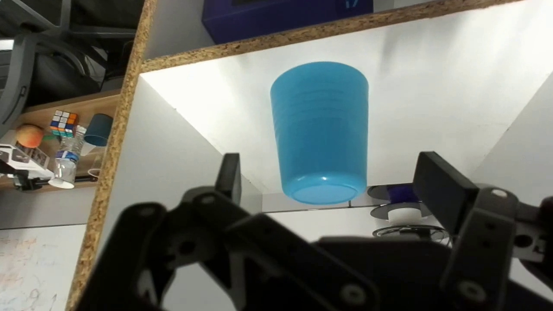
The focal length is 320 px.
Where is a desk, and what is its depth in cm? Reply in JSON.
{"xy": [82, 105], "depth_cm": 89.2}
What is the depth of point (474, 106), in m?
0.266
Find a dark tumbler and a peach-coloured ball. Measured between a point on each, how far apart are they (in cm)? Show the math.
Dark tumbler: pixel (99, 129), depth ≈ 92.1 cm
Peach-coloured ball: pixel (29, 136), depth ≈ 95.2 cm
Offset in the image plane ≈ 22.9 cm
Depth offset = 95.2 − 92.1 = 3.1 cm
Total distance = √(offset in the image plane² + depth offset²) = √(22.9² + 3.1²) = 23.1 cm
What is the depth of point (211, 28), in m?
0.348
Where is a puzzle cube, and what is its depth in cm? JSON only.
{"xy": [63, 123], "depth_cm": 90.2}
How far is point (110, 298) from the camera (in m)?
0.072
